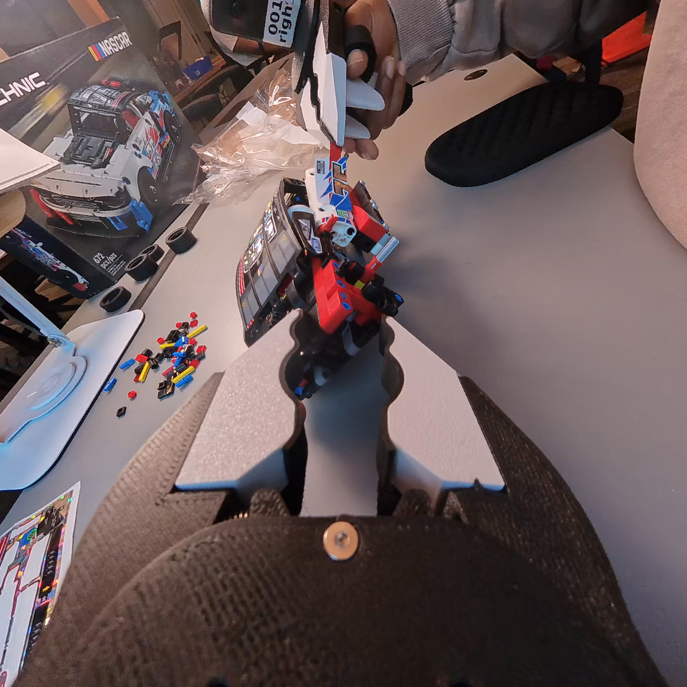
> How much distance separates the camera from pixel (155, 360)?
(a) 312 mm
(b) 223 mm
a
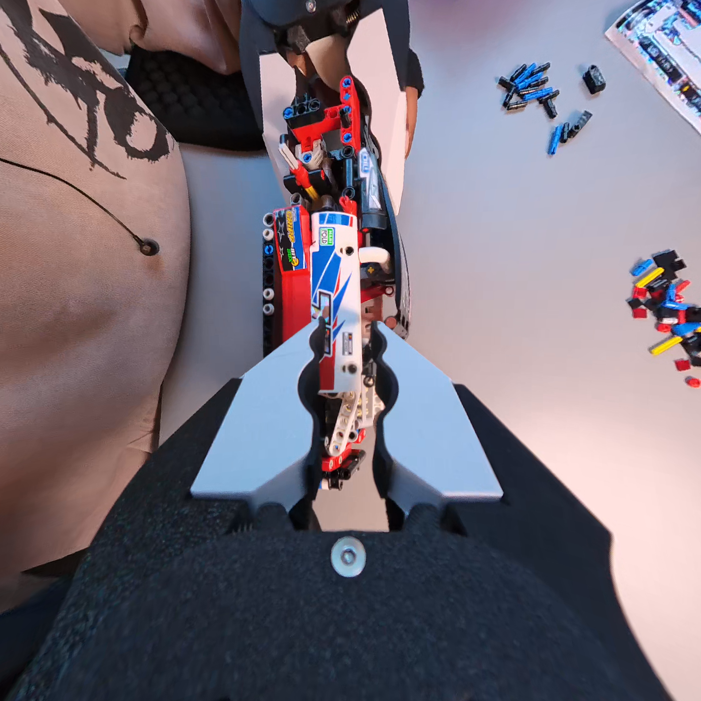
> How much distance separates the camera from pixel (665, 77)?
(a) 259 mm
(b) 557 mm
a
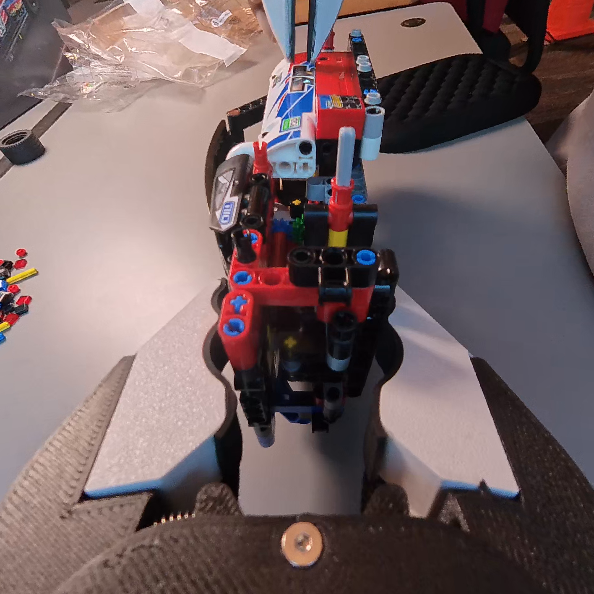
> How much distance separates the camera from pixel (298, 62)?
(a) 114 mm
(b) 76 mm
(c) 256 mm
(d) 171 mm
d
